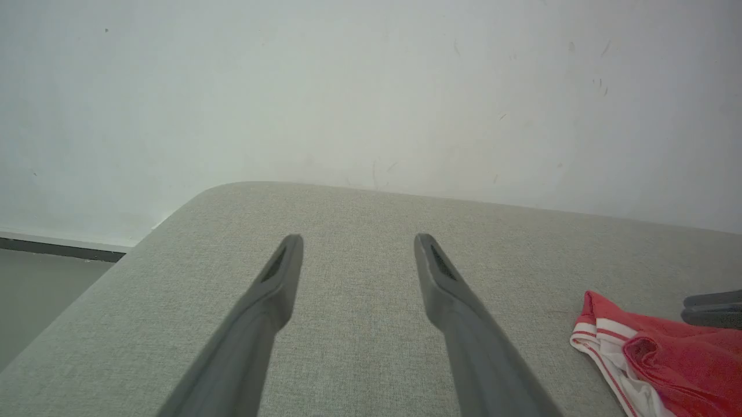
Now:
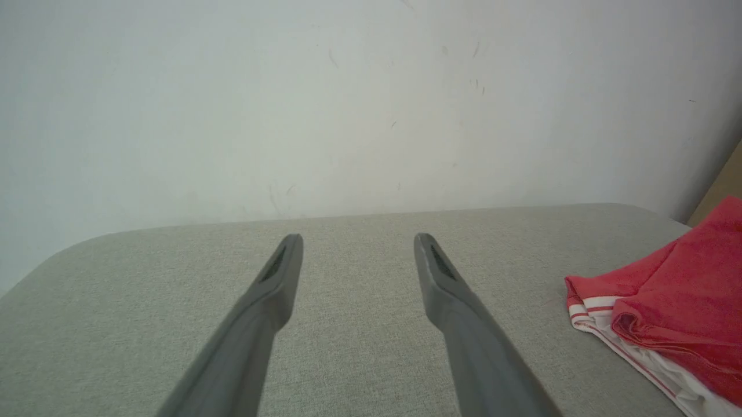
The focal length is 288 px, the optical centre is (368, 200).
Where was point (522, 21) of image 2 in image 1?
[661, 22]
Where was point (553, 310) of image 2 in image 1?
[658, 312]
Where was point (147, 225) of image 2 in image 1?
[269, 179]
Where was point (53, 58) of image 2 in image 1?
[226, 32]
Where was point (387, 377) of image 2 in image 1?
hidden
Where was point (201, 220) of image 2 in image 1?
[311, 182]
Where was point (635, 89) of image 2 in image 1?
out of view
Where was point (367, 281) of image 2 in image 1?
[470, 251]
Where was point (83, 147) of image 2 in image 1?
[235, 108]
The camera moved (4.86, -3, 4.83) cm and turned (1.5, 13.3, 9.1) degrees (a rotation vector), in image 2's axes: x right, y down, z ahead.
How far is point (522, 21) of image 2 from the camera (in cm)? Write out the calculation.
Same point in image 1: (661, 22)
Lens distortion: too large to triangulate
Depth by eye ~ 51.6 cm
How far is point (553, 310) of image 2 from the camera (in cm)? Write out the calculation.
Same point in image 1: (658, 312)
Lens distortion: too large to triangulate
Depth by eye ~ 27.0 cm
